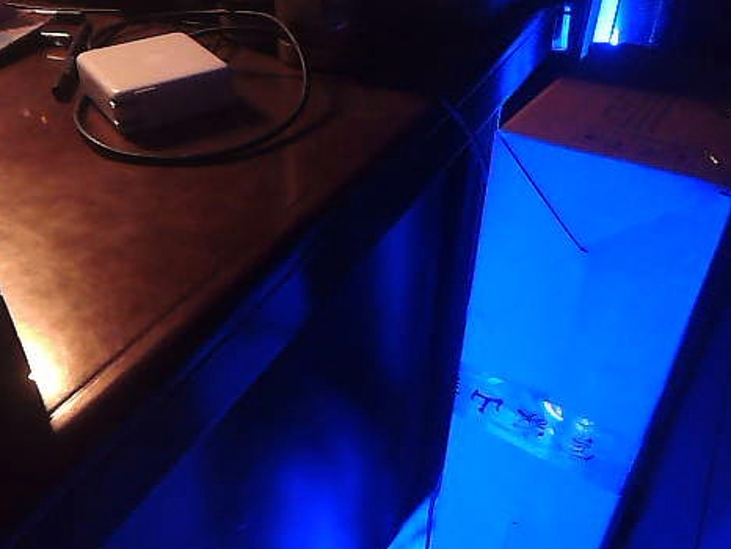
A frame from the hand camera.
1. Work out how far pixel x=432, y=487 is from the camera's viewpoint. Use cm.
100.3 centimetres.
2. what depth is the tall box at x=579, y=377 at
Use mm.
415 millimetres.
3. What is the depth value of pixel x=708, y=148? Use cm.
35.7 centimetres.
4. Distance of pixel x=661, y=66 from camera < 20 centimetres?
No.
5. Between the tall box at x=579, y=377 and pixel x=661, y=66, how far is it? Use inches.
7.6 inches.
